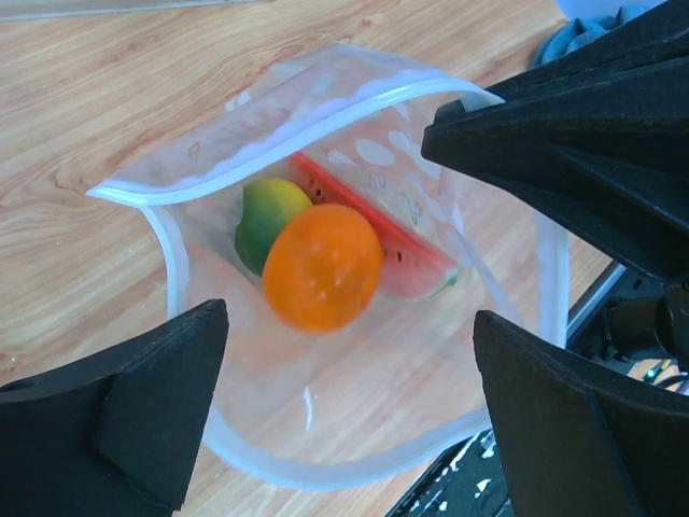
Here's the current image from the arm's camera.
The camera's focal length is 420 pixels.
Find the distance between pixel (480,255) and the camera. -> approx. 0.422 metres
Where along the depth axis is pixel (96,376), counting from the camera? -> approx. 0.080 metres
Of the two, pixel (417,92) and pixel (138,82), which is closest to the camera? -> pixel (417,92)
Depth estimate for pixel (446,481), please. -> approx. 0.365 metres
From the camera, how far is pixel (118,231)? -> approx. 0.324 metres
Is pixel (71,57) more distant from the camera than 0.81 metres? -> nope
Distance from pixel (480,255) to pixel (118,231)? -> approx. 0.326 metres
